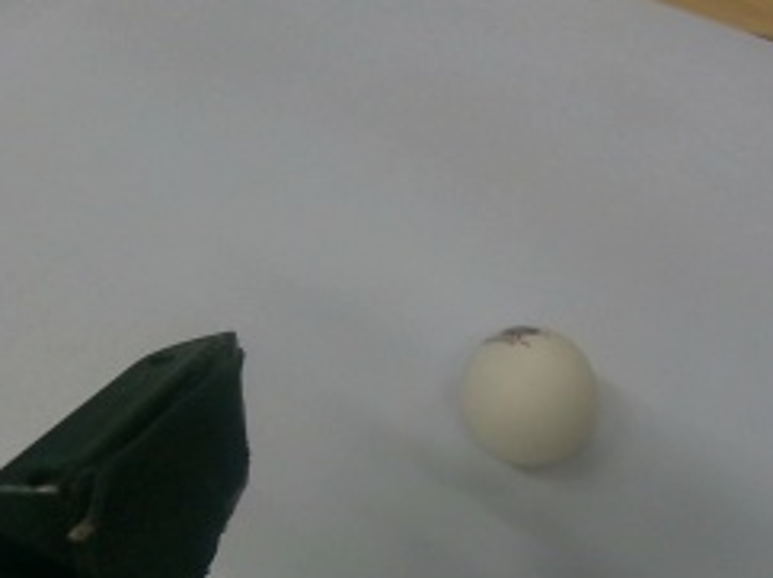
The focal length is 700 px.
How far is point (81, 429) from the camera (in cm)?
6.7
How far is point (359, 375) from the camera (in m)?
0.232
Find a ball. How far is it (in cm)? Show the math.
Location: (525, 397)
Edges: (458, 397), (598, 397)
Apparent size = 598 - 458 = 140 px
Actual size ≈ 3.9 cm
Distance from the camera = focal length × actual size / apparent size = 700 × 3.9 / 140 = 19.5 cm
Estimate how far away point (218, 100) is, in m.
0.307
